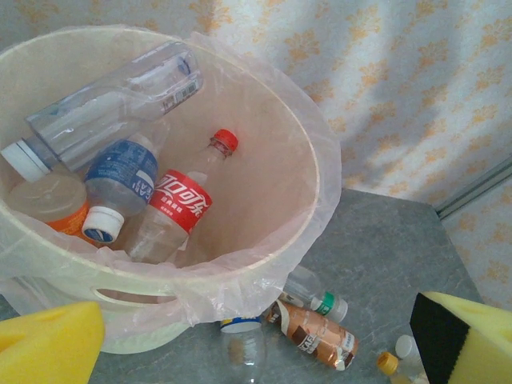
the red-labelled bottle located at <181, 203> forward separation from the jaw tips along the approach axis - 213 millimeters
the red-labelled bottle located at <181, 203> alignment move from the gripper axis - 77 millimeters to the left, 77 millimeters down
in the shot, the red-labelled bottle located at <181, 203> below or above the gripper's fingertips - above
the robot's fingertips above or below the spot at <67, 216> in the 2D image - below
